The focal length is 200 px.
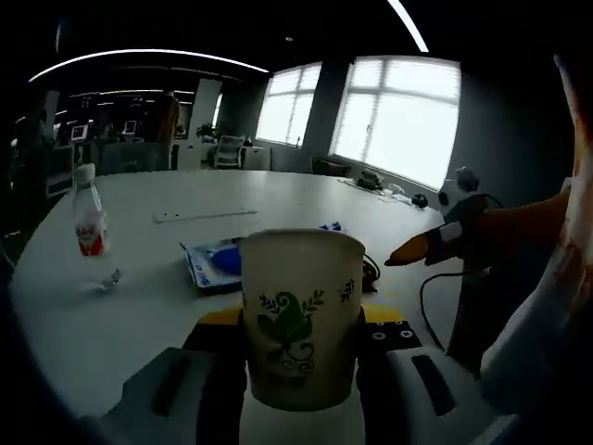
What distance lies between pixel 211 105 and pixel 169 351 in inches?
243.20

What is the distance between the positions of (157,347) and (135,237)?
26.0 centimetres

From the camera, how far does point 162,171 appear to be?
76.0 centimetres

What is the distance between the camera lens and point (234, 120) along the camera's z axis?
199.43 inches

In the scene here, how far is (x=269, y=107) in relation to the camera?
4013 millimetres

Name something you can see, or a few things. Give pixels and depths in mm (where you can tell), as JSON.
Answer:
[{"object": "white counter", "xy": [139, 306]}, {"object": "paper cup", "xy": [301, 315], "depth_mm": 71}, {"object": "red label", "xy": [90, 227]}]

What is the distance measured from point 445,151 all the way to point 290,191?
1969 mm

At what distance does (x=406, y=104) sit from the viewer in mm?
1916

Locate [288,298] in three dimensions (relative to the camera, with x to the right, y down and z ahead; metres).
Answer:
(-0.005, 0.031, 0.073)

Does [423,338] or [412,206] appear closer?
[423,338]

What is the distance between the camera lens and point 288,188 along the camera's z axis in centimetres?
88.3

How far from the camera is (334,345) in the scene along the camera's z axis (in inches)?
2.86

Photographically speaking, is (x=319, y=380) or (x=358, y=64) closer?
(x=319, y=380)

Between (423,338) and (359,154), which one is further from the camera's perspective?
(359,154)

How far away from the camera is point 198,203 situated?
0.521 meters

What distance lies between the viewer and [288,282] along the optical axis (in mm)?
74

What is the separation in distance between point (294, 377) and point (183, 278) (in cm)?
25.5

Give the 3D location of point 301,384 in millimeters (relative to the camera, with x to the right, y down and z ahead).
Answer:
(0, 75, 66)
